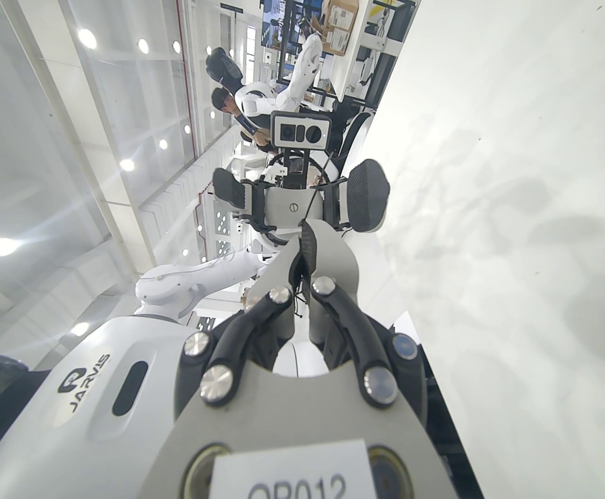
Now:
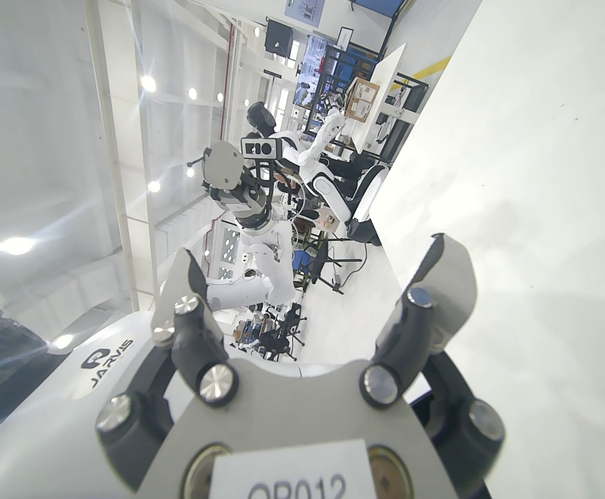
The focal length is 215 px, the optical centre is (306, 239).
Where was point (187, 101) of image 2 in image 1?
[139, 57]
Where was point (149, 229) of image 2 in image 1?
[134, 212]
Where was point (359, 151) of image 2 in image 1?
[340, 98]
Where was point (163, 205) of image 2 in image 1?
[143, 184]
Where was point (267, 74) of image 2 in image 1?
[227, 10]
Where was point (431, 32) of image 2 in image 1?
out of view
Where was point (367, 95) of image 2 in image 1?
[344, 21]
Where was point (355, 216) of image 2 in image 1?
[343, 174]
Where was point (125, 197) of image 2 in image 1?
[98, 181]
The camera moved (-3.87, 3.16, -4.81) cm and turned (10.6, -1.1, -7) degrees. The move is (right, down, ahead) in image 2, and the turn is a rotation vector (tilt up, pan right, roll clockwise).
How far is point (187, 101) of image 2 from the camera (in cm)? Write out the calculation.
Match in image 1: (139, 57)
Lens distortion: too large to triangulate
Depth ≈ 395.2 cm
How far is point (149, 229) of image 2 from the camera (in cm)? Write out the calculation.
Match in image 1: (134, 212)
Lens distortion: small
Corrected for the turn = (134, 212) rotated by (-10.6, 1.1, 7) degrees = (145, 232)
Disparity in x = 145 − 149 = -4 px, too small to triangulate
Depth ≈ 374.7 cm
